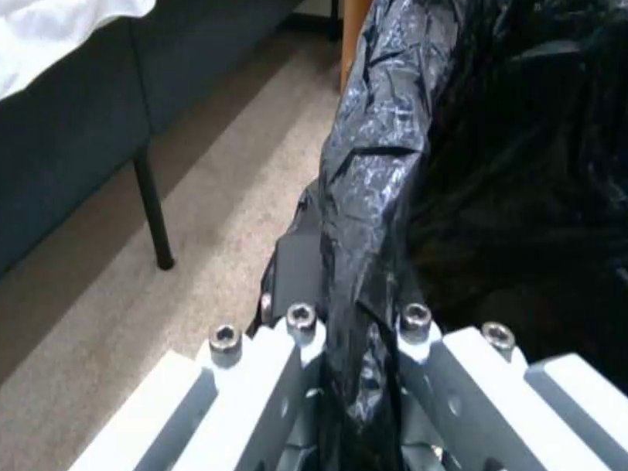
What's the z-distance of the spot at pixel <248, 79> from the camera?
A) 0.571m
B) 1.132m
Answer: B) 1.132m
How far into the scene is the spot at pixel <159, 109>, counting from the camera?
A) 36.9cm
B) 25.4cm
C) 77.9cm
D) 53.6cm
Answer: D) 53.6cm
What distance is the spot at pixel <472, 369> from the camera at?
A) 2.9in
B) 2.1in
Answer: A) 2.9in
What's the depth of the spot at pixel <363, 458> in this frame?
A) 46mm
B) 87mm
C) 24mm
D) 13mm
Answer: B) 87mm
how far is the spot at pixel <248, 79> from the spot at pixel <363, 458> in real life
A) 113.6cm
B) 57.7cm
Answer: A) 113.6cm
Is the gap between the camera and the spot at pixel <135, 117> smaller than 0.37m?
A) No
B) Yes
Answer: A) No
